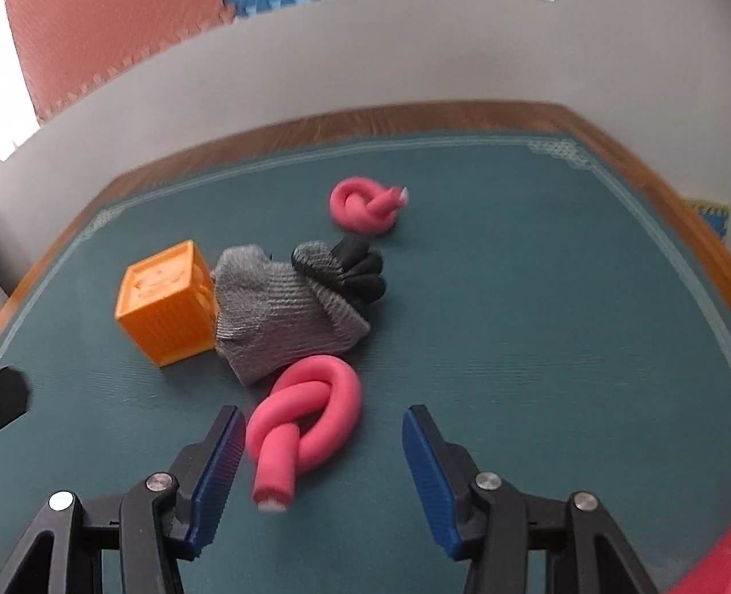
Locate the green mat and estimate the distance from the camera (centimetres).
x=560, y=333, 18.2 cm

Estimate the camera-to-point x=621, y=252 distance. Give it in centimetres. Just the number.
22.3

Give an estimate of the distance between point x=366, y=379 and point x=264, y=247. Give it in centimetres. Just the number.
15.8

